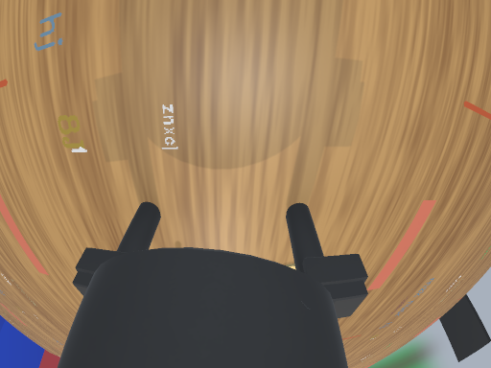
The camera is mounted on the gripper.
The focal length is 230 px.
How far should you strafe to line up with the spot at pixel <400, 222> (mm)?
103 to the right
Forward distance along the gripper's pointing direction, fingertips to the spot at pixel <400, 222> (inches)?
0.2
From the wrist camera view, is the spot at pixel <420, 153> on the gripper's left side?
No.
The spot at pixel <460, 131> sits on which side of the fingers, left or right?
right
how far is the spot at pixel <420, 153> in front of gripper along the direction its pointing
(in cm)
0.6
